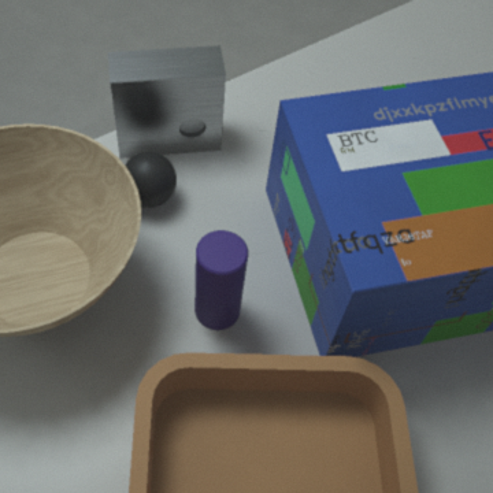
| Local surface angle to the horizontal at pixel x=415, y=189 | 0 deg |
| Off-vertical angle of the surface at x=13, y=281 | 90 deg |
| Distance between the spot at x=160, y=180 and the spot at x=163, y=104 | 5.6 cm |
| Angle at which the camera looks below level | 56 deg |
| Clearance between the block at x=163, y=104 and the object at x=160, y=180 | 2.0 cm |
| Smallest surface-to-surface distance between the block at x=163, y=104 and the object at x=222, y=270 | 12.3 cm |
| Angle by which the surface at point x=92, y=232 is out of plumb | 33 deg |
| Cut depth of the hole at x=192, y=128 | 0.5 cm |
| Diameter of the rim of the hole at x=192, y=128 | 2.0 cm |
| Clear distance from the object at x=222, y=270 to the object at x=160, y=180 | 7.1 cm |
